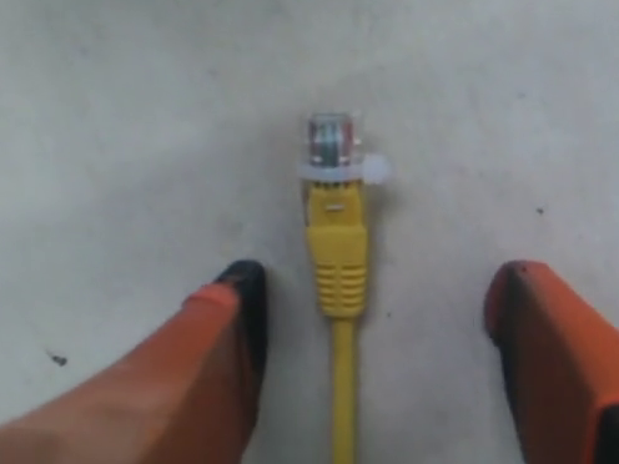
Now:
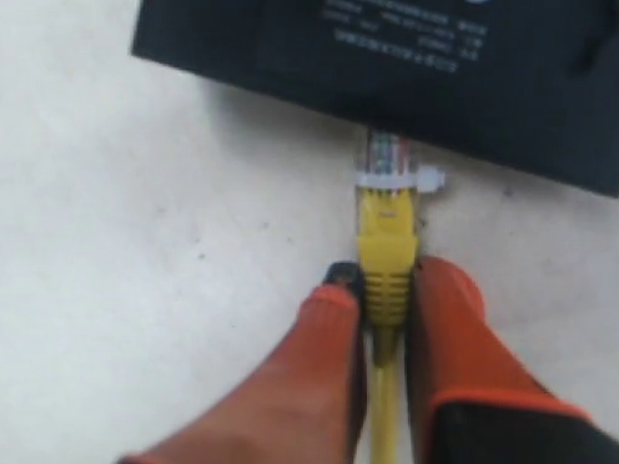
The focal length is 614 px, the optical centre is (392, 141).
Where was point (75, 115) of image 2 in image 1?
out of view
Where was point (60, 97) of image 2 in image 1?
out of view
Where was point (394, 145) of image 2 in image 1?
moved
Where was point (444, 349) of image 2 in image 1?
on the gripper
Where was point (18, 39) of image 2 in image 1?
out of view
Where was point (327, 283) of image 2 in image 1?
on the gripper
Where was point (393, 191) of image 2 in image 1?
moved
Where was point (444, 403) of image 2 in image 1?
on the gripper
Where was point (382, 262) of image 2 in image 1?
moved
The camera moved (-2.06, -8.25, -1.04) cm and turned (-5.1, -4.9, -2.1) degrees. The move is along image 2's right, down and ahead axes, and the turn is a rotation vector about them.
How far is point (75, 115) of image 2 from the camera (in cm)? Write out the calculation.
Same point in image 1: out of view, so can't triangulate
Estimated depth ≈ 12.7 cm
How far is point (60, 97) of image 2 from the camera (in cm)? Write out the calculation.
Same point in image 1: out of view, so can't triangulate
Estimated depth ≈ 12.7 cm
